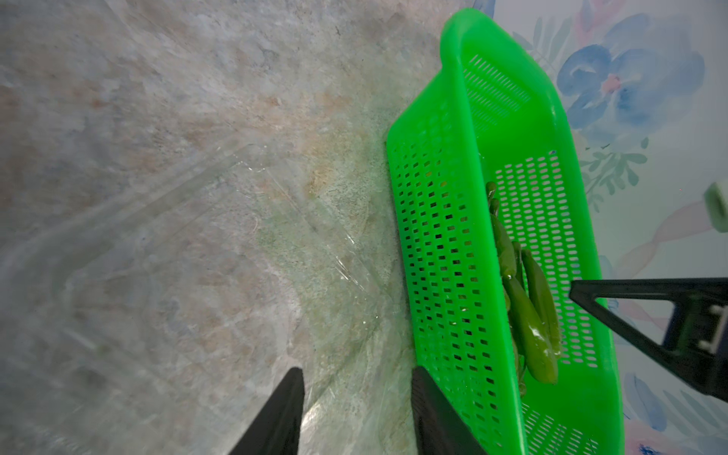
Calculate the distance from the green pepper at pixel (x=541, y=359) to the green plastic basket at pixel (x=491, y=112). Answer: 242 mm
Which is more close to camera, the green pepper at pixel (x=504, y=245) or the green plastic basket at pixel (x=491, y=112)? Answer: the green pepper
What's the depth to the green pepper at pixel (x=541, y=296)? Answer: 242 mm
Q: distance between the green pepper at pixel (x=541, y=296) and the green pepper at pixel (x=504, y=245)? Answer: 59 mm
